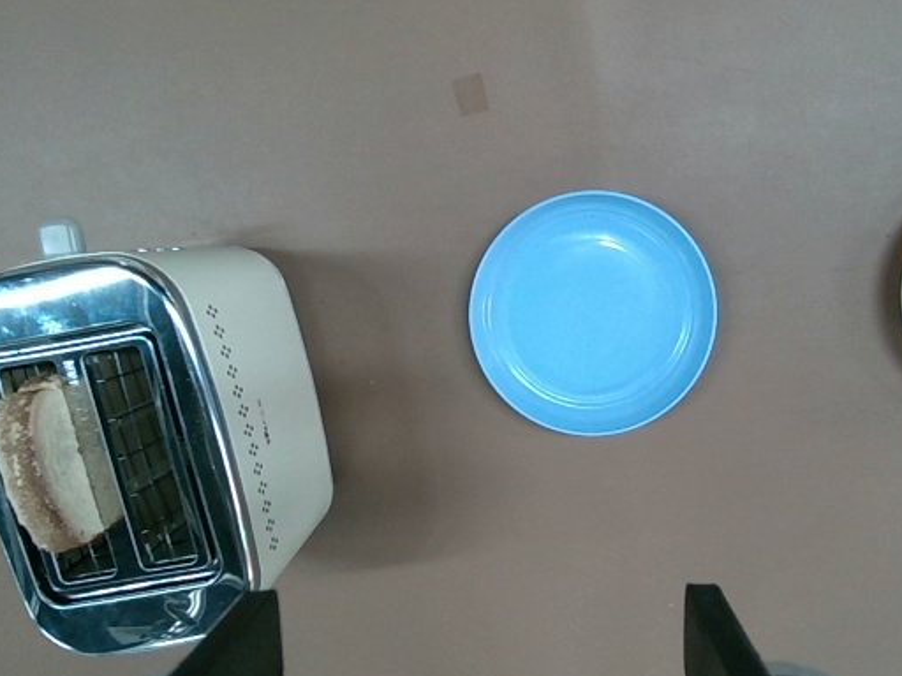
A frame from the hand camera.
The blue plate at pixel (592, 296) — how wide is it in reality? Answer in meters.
0.200 meters

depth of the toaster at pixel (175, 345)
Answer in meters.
0.398 meters

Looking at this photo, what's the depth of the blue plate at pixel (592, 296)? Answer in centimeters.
56.4 centimeters

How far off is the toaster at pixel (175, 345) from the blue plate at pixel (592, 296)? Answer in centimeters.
31.1 centimeters

